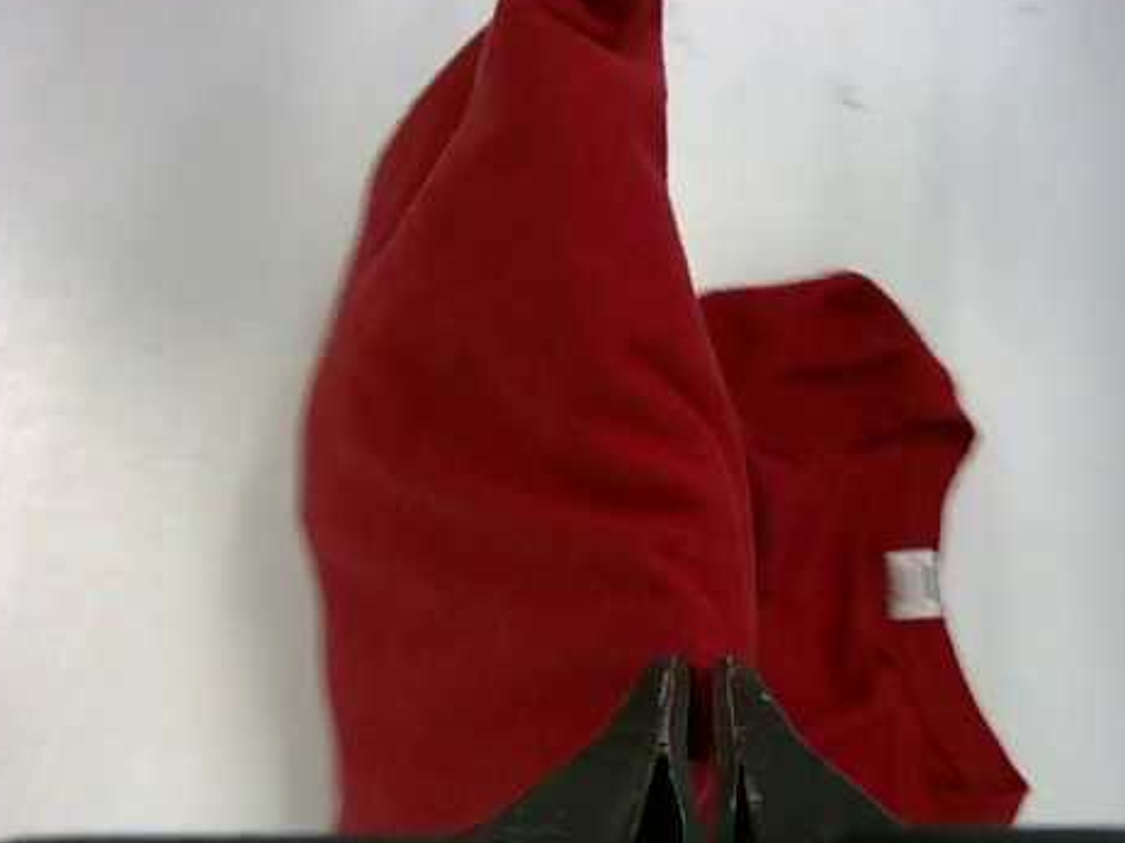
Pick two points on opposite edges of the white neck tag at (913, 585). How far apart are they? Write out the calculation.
Real size ≈ 2.7 cm
Edges: (911, 551), (915, 619)
Size in the image = √((915 − 911)² + (619 − 551)²) = 68 px
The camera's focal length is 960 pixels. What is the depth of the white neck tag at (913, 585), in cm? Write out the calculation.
Depth = focal length × real size ÷ size in the image = 960 × 2.7 ÷ 68 = 38.1 cm
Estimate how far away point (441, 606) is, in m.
0.205
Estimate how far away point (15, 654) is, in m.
0.282
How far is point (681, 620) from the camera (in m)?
0.175
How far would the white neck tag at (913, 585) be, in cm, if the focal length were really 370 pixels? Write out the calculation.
Depth = focal length × real size ÷ size in the image = 370 × 2.7 ÷ 68 = 14.7 cm
